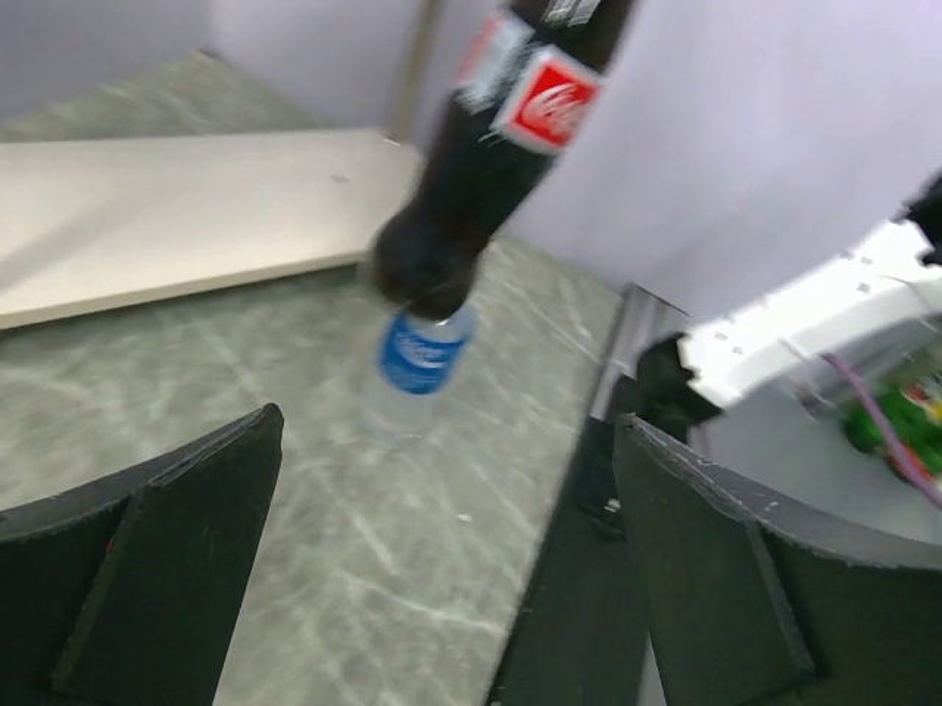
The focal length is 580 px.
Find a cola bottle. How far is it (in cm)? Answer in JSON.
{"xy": [527, 87], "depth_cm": 23.5}
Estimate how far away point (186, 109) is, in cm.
73.1
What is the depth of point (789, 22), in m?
0.574
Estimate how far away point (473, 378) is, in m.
0.626
